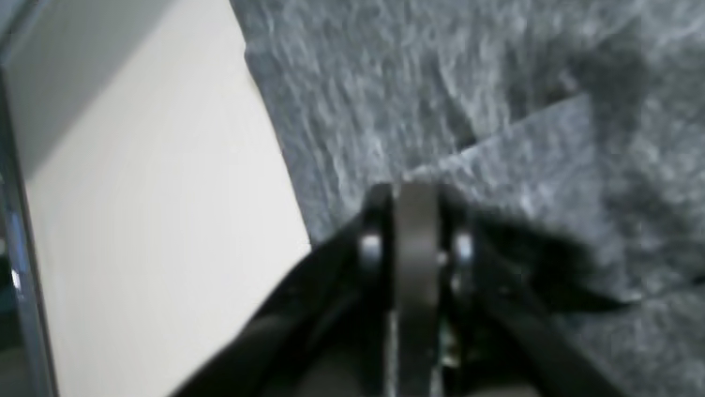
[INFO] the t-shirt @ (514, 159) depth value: 17.4cm
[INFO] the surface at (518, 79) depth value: 17.8cm
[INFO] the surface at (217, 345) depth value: 28.3cm
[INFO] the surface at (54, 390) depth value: 40.2cm
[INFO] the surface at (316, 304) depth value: 8.6cm
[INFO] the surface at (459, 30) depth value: 19.4cm
